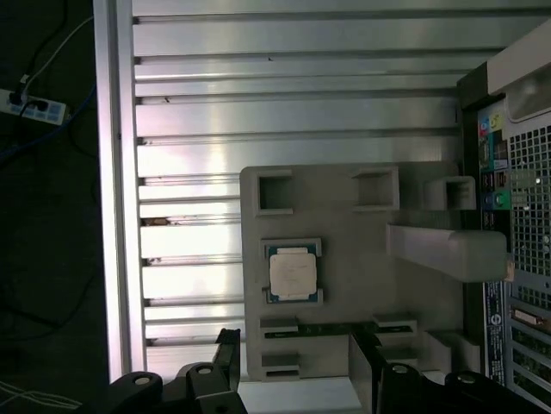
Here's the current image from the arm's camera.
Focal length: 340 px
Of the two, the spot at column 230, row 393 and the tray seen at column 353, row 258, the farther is the tray seen at column 353, row 258.
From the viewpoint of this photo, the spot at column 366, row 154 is 33.8 cm away.
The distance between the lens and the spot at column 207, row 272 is 33.5 cm.
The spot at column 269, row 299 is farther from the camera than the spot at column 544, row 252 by 6.7 cm.
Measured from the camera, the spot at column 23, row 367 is 114.9 cm away.
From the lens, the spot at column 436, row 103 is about 34.0 cm away.
